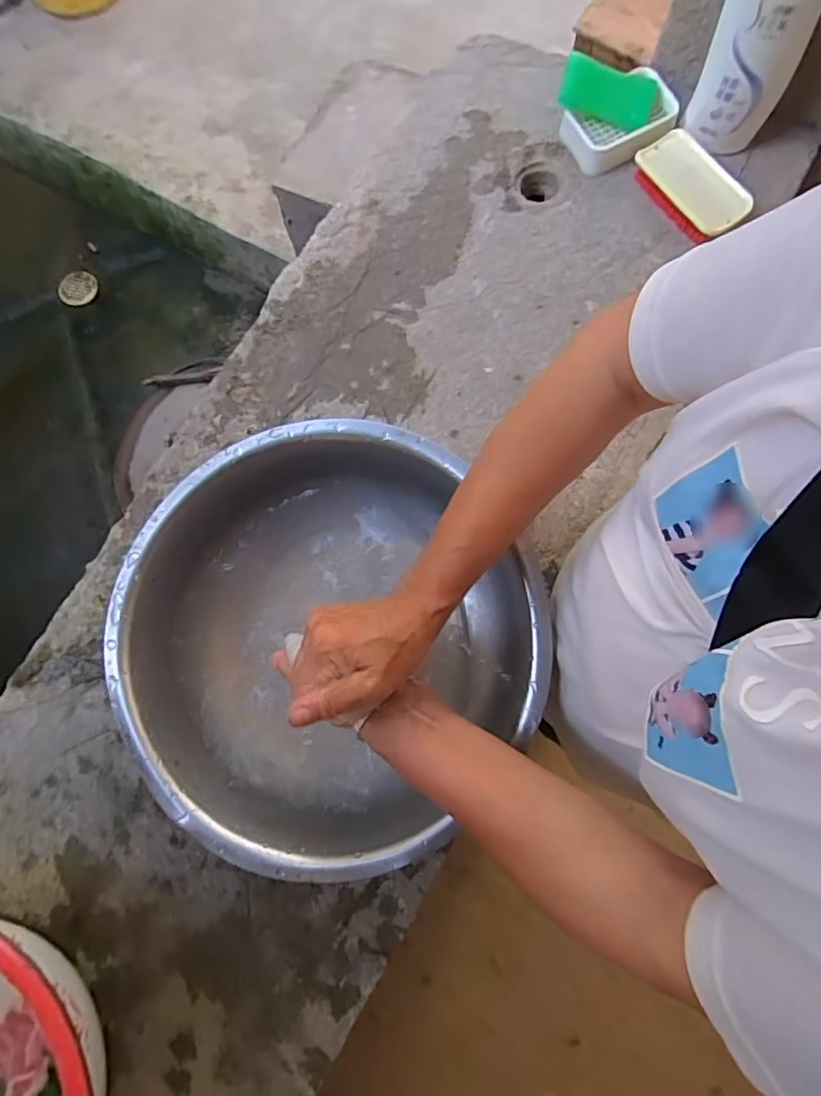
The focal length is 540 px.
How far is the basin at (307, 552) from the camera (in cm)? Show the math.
Opposite edges: (327, 417), (327, 882)
Real size parallel to the image plane ≈ 41.3 cm
Size in pixels = 882 - 417 = 465 px
Depth = focal length × real size / size in pixels = 540 × 41.3 / 465 = 48.0 cm
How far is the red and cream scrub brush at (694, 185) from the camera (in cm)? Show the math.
Opposite edges: (650, 145), (733, 228)
Real size parallel to the image plane ≈ 13.3 cm
Size in pixels = √((733 - 650)² + (228 - 145)²) = 117 px
Depth = focal length × real size / size in pixels = 540 × 13.3 / 117 = 61.4 cm
